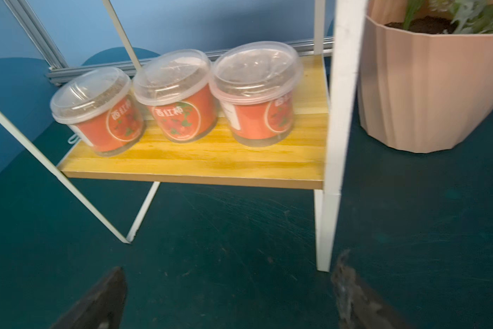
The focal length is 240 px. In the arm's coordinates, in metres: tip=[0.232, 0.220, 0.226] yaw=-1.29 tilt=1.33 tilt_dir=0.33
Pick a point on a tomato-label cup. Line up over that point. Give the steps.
Tomato-label cup: at (93, 103)
Spot straight below the gripper: below the image
Gap right in the image ≈ -0.131 m
Gap up in the image ≈ 0.164 m
Image right, in the arm's axes = (cos(yaw), sin(yaw)) = (cos(-1.29), sin(-1.29)) = (0.277, -0.961)
Image up, in the arm's axes = (-sin(yaw), cos(yaw)) = (0.961, 0.277)
Move = gap right × image right + gap up × image up = -0.131 × (0.277, -0.961) + 0.164 × (0.961, 0.277) = (0.121, 0.171) m
Goal = tip + move = (0.232, 0.220) + (0.121, 0.171) = (0.353, 0.391) m
Distance to move = √(0.121² + 0.171²) = 0.209 m
Lined up to begin with (within 0.02 m)? 0.209 ≥ 0.02, so no
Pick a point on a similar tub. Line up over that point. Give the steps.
Similar tub: at (172, 81)
Spot straight below the gripper: below the image
Gap right in the image ≈ -0.049 m
Gap up in the image ≈ 0.170 m
Image right, in the arm's axes = (cos(yaw), sin(yaw)) = (cos(-1.29), sin(-1.29)) = (0.277, -0.961)
Image up, in the arm's axes = (-sin(yaw), cos(yaw)) = (0.961, 0.277)
Move = gap right × image right + gap up × image up = -0.049 × (0.277, -0.961) + 0.170 × (0.961, 0.277) = (0.150, 0.094) m
Goal = tip + move = (0.232, 0.220) + (0.150, 0.094) = (0.382, 0.314) m
Distance to move = √(0.150² + 0.094²) = 0.177 m
Lined up to begin with (within 0.02 m)? 0.177 ≥ 0.02, so no
